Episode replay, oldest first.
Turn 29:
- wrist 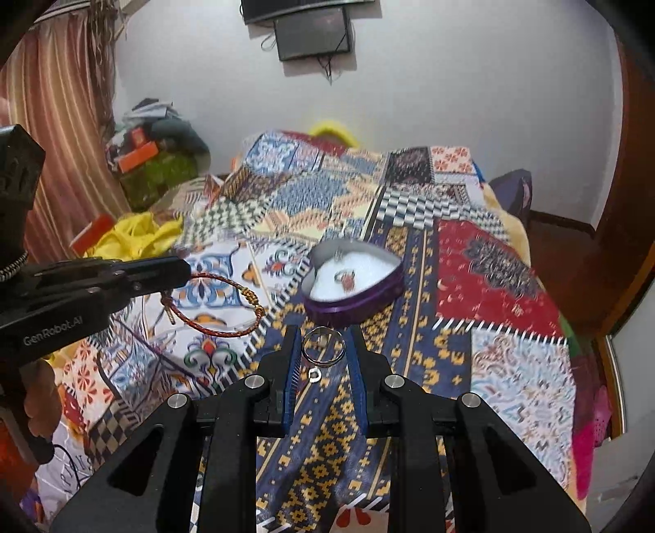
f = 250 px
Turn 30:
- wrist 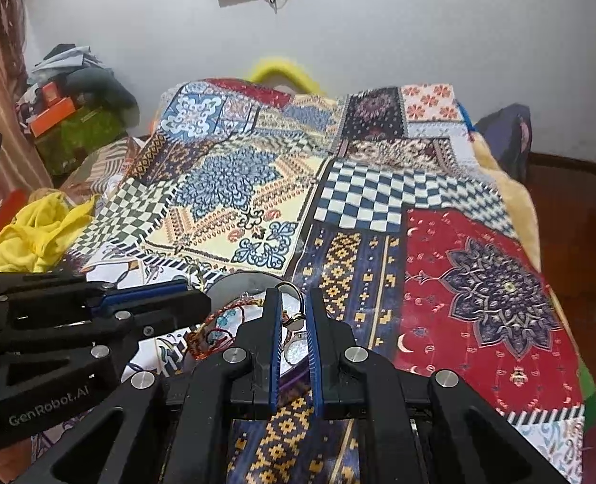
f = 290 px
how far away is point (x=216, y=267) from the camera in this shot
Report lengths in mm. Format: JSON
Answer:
{"result_mm": 262}
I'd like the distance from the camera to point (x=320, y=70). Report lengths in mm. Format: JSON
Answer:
{"result_mm": 1185}
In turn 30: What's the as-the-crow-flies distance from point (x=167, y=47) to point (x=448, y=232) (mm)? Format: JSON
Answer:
{"result_mm": 1575}
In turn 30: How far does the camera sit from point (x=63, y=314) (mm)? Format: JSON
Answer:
{"result_mm": 109}
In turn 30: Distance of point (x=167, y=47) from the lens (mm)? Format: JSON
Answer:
{"result_mm": 1162}
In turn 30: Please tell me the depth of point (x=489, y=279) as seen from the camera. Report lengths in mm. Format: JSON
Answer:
{"result_mm": 196}
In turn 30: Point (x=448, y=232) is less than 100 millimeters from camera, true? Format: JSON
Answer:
{"result": false}
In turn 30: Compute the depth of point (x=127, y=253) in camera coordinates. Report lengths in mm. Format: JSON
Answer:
{"result_mm": 277}
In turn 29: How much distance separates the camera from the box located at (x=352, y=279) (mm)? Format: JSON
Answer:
{"result_mm": 241}
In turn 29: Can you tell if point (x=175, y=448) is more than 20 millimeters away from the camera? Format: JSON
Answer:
{"result": true}
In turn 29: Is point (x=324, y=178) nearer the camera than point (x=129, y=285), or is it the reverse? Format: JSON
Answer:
{"result": "point (x=129, y=285)"}
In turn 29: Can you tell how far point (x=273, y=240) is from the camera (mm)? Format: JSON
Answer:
{"result_mm": 338}
